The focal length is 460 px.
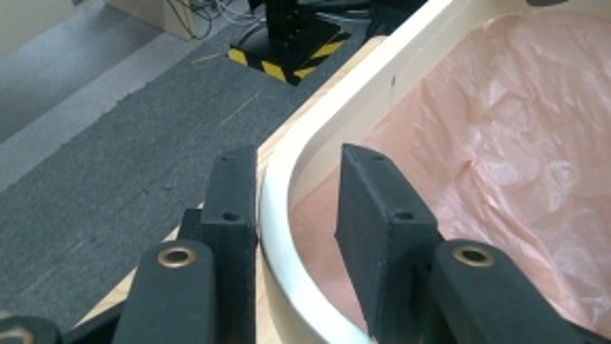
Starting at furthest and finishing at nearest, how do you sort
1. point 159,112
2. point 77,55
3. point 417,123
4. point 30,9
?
1. point 77,55
2. point 159,112
3. point 30,9
4. point 417,123

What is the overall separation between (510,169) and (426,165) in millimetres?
35

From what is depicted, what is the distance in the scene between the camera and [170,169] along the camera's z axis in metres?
1.32

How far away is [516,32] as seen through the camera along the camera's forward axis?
18.8 cm

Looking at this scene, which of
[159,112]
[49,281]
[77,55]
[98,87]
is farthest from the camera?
[77,55]

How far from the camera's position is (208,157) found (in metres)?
1.35

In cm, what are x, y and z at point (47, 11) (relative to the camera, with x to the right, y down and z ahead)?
(-76.0, -47.4, 125.4)

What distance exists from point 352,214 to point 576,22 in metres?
0.15

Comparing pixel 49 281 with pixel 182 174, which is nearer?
pixel 49 281

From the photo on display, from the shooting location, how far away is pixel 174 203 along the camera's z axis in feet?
4.09

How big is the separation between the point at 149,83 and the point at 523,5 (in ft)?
5.12

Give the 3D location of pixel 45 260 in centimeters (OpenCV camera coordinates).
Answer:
(-68.8, 23.6, 114.5)

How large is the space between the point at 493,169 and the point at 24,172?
4.919 feet

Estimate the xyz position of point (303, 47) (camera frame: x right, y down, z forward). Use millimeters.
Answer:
(-12, -441, 1617)

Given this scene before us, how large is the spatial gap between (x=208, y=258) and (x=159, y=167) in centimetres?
132.8

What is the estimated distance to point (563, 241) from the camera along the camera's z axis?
0.631 ft

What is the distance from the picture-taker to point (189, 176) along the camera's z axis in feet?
4.28

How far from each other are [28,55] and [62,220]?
3.037 ft

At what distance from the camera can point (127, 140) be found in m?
1.41

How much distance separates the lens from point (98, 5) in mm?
1954

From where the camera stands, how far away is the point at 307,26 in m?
1.70

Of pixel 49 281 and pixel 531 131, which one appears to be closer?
pixel 531 131

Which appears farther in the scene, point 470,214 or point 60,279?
point 60,279
